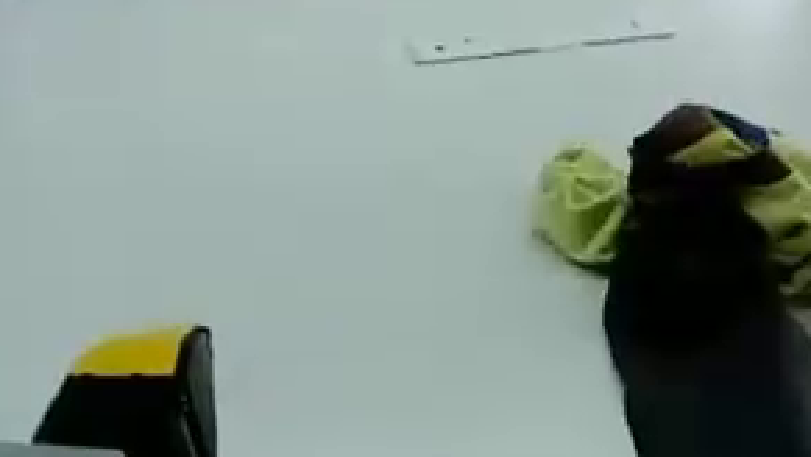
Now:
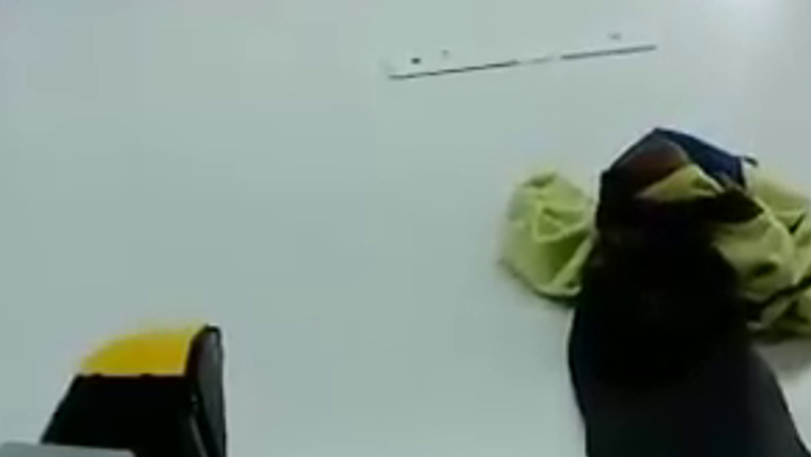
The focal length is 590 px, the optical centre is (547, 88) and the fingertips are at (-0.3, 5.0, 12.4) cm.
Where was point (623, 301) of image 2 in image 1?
[658, 263]
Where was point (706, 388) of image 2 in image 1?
[741, 350]
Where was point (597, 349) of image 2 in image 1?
[633, 312]
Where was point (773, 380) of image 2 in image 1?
[808, 341]
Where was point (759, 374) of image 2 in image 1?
[794, 336]
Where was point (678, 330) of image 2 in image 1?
[713, 289]
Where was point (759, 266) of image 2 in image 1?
[790, 225]
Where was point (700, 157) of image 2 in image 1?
[729, 123]
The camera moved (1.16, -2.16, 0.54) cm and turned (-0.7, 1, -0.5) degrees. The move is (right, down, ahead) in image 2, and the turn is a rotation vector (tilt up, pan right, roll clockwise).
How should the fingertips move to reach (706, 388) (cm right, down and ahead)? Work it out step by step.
Same point in image 1: (741, 350)
Lens distortion: too large to triangulate
Estimated depth ≈ 25.3 cm
Right of the camera ≈ 7.7 cm
Down from the camera ≈ 14.6 cm
From the fingertips = (right, down, depth) − fingertips = (7.7, 14.6, 25.3) − (-0.3, 5.0, 12.4) = (8.0, 9.6, 12.9) cm
Between the fingers? no
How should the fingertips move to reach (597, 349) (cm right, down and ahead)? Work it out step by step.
Same point in image 1: (633, 312)
Lens distortion: too large to triangulate
Estimated depth ≈ 28.0 cm
Right of the camera ≈ 2.6 cm
Down from the camera ≈ 13.3 cm
From the fingertips = (right, down, depth) − fingertips = (2.6, 13.3, 28.0) − (-0.3, 5.0, 12.4) = (2.9, 8.3, 15.6) cm
Between the fingers? no
